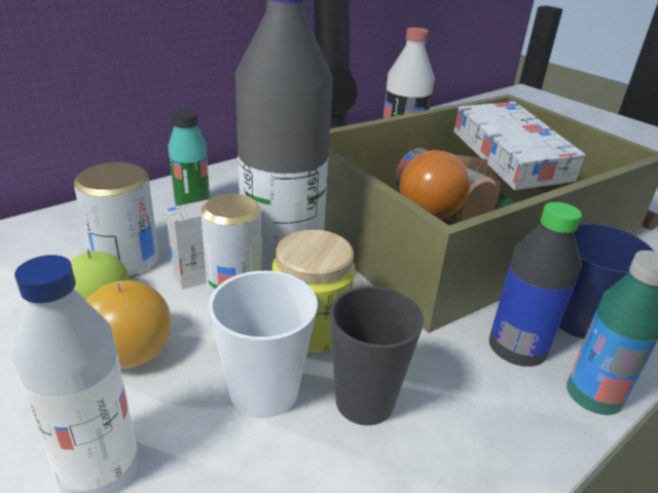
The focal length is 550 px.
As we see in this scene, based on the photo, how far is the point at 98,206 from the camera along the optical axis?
1.835ft

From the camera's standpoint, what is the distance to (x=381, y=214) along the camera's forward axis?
57.8 cm

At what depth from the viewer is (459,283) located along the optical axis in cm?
55.2

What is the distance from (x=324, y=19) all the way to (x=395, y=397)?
0.568m

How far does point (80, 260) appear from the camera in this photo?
0.538m

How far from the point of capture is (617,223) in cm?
69.4

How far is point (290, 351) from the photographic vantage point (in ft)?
1.378

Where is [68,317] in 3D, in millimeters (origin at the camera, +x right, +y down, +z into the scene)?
(-153, 42, 325)

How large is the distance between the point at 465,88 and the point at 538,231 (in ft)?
2.762

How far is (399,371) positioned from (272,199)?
0.655 feet

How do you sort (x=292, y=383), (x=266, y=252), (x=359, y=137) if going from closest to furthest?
(x=292, y=383) → (x=266, y=252) → (x=359, y=137)

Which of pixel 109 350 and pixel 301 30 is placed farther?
pixel 301 30

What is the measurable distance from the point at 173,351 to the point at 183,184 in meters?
0.255

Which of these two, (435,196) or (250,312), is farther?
(435,196)

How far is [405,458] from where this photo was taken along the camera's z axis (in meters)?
0.440

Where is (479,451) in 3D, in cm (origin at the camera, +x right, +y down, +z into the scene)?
(12.3, 16.7, 45.0)

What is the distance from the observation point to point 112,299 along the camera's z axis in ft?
1.547
